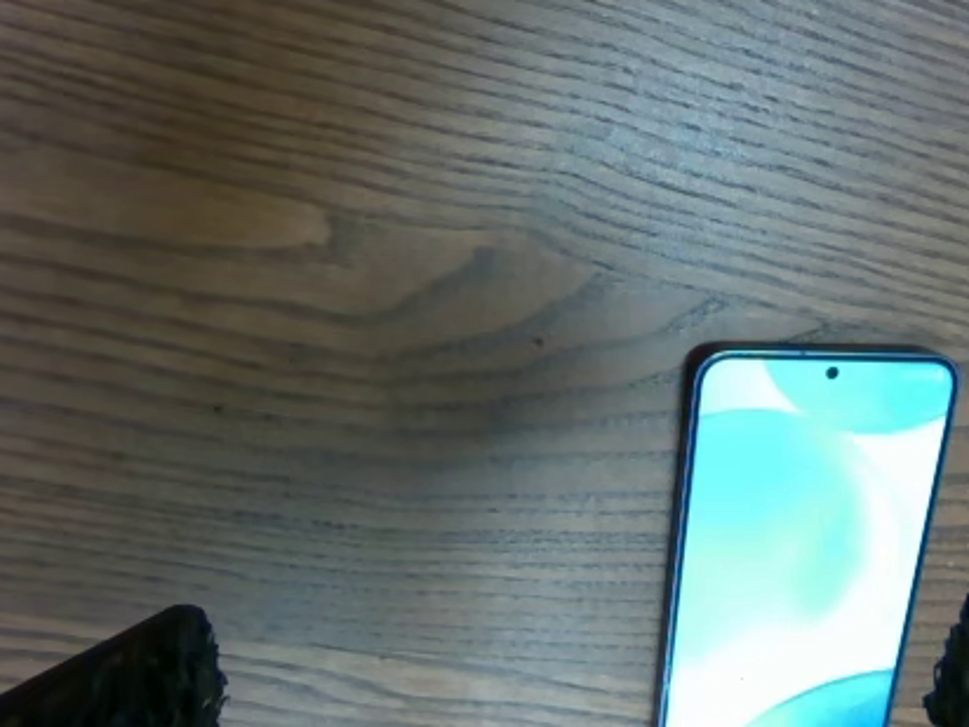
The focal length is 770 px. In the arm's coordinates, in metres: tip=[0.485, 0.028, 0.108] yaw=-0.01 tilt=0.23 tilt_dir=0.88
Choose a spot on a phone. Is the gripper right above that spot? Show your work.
Phone: at (817, 422)
Spot straight below the gripper: (525, 392)
Gap right in the image ≈ 0.078 m
Gap up in the image ≈ -0.008 m
Image right, in the arm's axes = (cos(yaw), sin(yaw)) = (cos(-0.01), sin(-0.01)) = (1.000, -0.010)
Image up, in the arm's axes = (-sin(yaw), cos(yaw)) = (0.010, 1.000)
Move = gap right × image right + gap up × image up = 0.078 × (1.000, -0.010) + (-0.008) × (0.010, 1.000) = (0.078, -0.009) m
Target = tip + move = (0.485, 0.028) + (0.078, -0.009) = (0.563, 0.019) m
Length of the move = √(0.078² + (-0.009)²) = 0.079 m
Lined up (within 0.02 m)? 0.079 ≥ 0.02, so no
